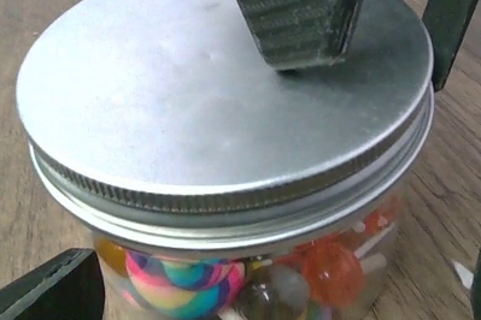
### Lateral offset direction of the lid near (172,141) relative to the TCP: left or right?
left

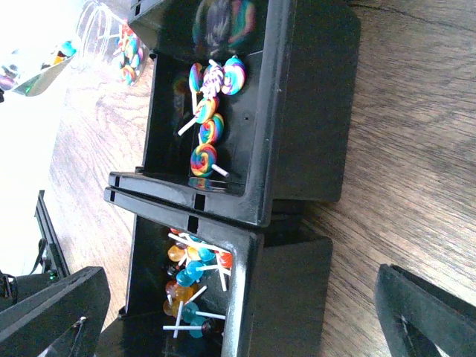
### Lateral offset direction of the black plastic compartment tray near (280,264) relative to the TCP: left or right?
right

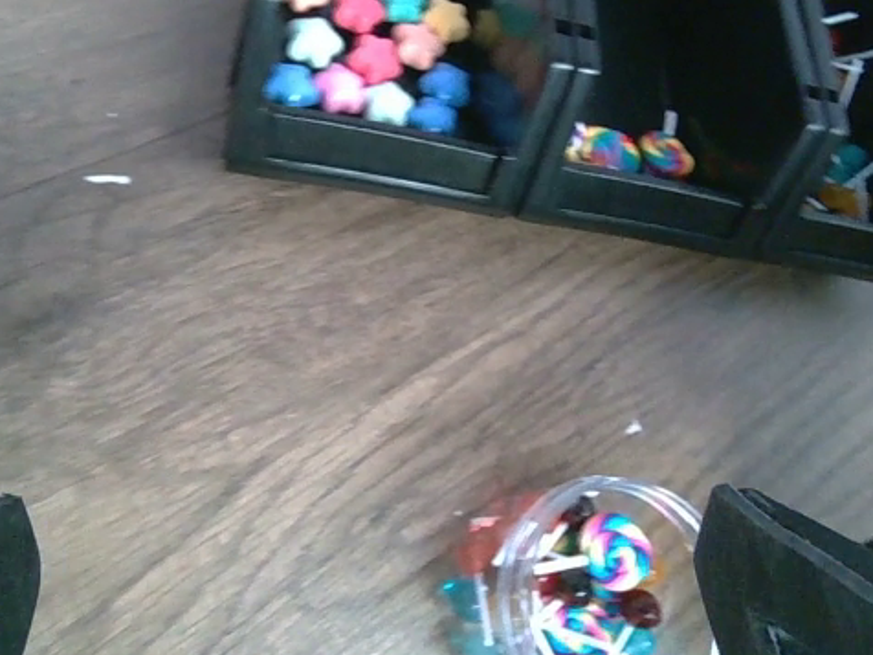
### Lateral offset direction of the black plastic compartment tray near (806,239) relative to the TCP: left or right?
right

